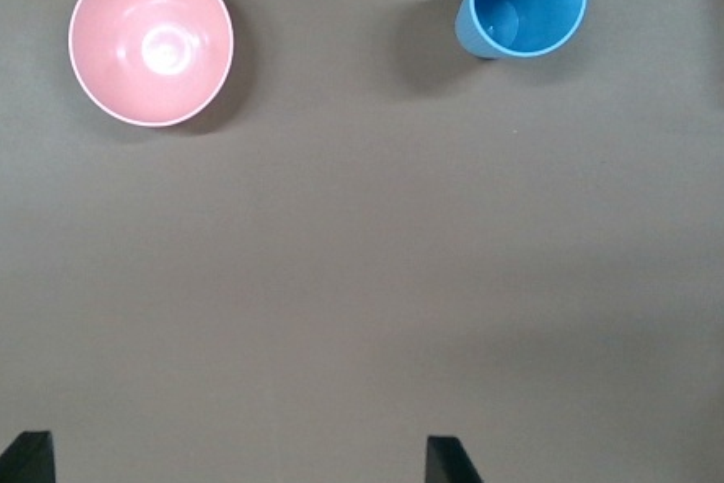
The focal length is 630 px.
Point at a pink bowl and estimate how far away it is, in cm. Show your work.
Pixel: (150, 28)
Endpoints: (69, 41), (232, 41)
Size in the image = 232 - 69 = 163 px
Real size ≈ 13.5 cm
Distance = focal length * real size / size in the image = 630 * 13.5 / 163 = 52.2 cm
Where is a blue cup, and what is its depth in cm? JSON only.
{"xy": [524, 4], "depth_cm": 52.6}
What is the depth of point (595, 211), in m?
0.563
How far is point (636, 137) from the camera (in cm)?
55.4
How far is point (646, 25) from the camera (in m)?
0.543
